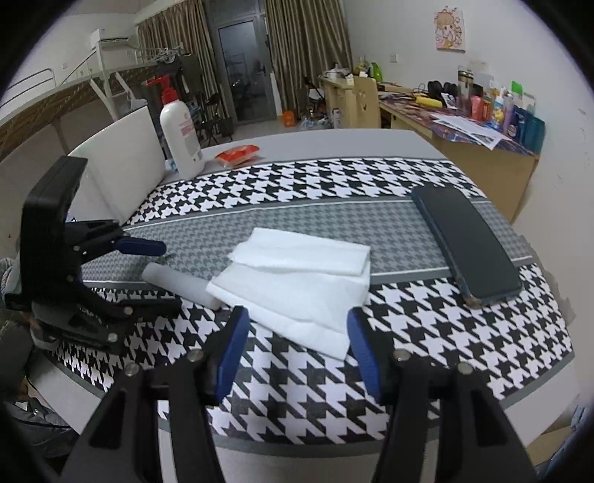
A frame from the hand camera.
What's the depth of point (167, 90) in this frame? About 25.3 cm
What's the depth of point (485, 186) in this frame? About 54.1 cm
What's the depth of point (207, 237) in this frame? About 23.8 cm
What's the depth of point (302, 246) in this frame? About 19.5 cm
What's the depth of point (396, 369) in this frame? About 7.0 cm
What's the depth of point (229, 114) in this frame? About 326.0 cm
